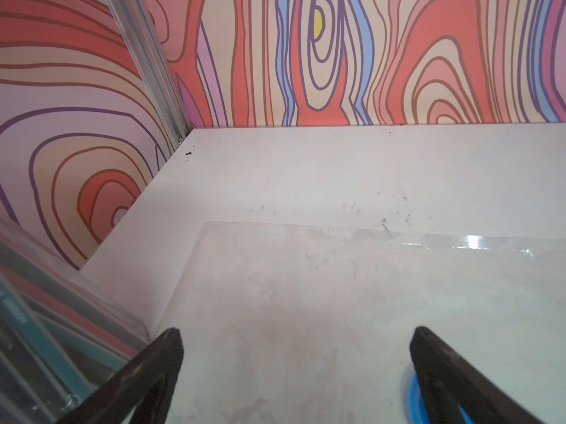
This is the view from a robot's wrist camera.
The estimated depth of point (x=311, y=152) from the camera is 347 mm.
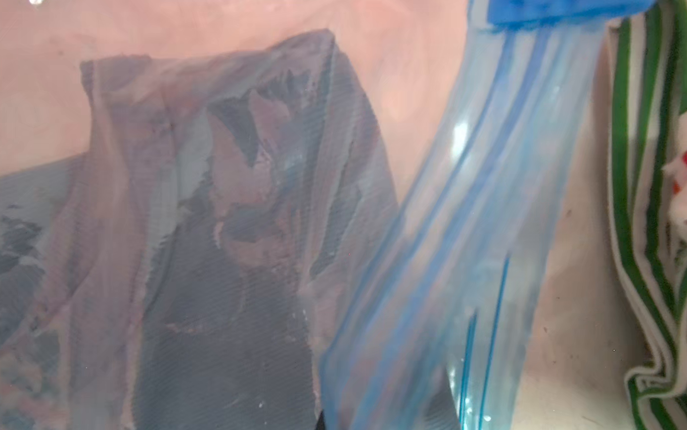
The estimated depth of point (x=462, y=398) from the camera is 127 mm.
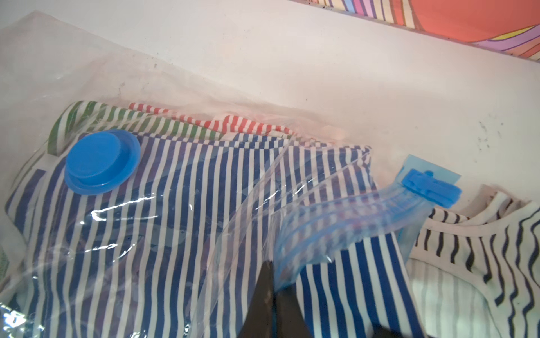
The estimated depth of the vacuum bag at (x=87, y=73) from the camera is 216 mm.
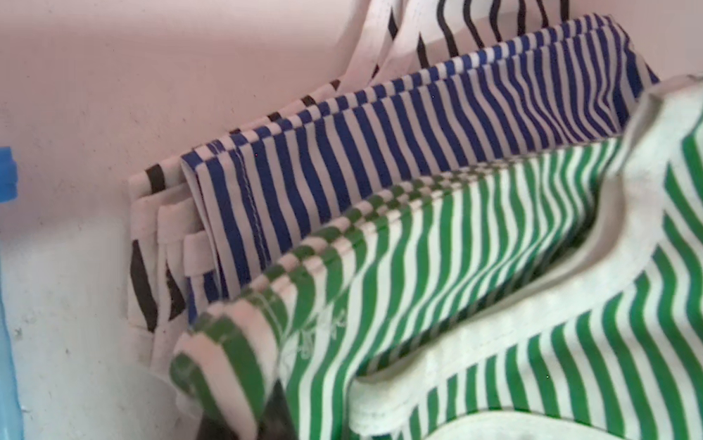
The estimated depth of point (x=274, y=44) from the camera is 187 mm.
